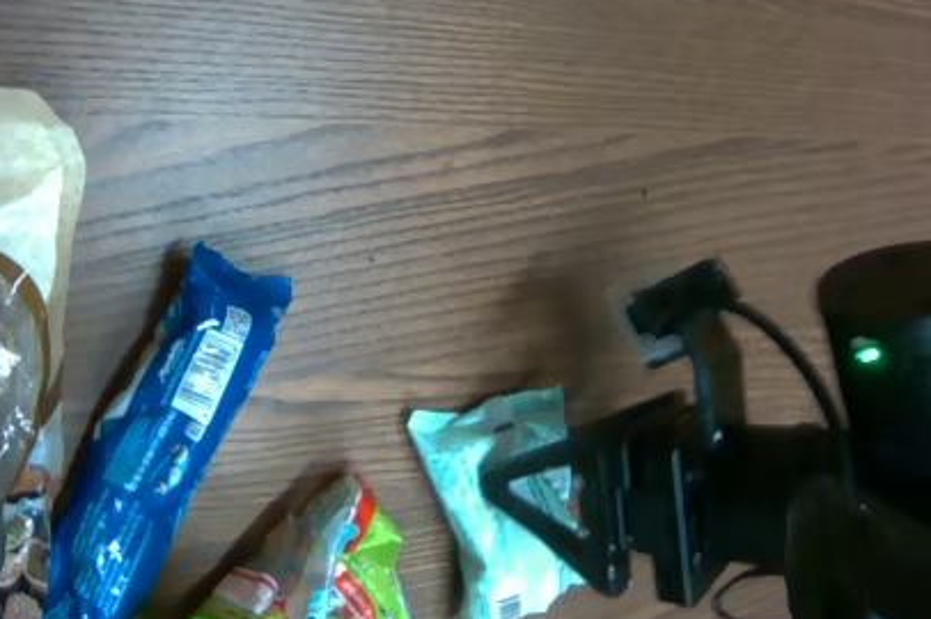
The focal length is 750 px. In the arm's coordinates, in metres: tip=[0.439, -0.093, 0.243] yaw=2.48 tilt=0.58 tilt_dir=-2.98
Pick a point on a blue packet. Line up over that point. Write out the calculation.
Blue packet: pixel (163, 425)
Going straight down, the gripper lands at: (149, 307)
Gap right in the image ~ 0.001 m
Gap up in the image ~ -0.042 m
Image right, in the arm's axes = (cos(yaw), sin(yaw)) = (cos(2.48), sin(2.48)) = (-0.789, 0.614)
Image up, in the arm's axes = (-sin(yaw), cos(yaw)) = (-0.614, -0.789)
Move = gap right * image right + gap up * image up = 0.001 * (-0.789, 0.614) + (-0.042) * (-0.614, -0.789) = (0.025, 0.034) m
New position = tip + move = (0.439, -0.093) + (0.025, 0.034) = (0.464, -0.059) m
Distance to move = sqrt(0.025**2 + 0.034**2) = 0.042 m
Lined up to begin with (within 0.02 m)? 0.042 >= 0.02, so no
